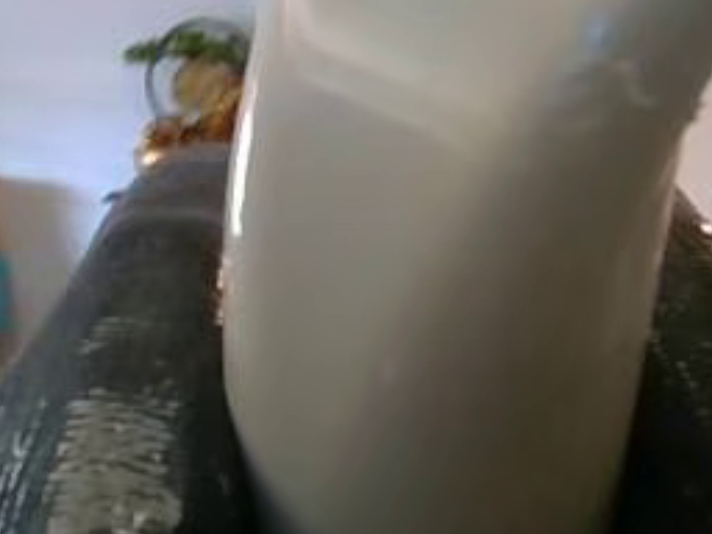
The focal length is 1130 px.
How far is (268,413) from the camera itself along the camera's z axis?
59 millimetres

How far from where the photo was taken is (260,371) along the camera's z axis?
58 mm

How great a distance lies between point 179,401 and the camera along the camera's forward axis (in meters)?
0.061

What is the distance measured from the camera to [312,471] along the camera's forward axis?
0.058 meters
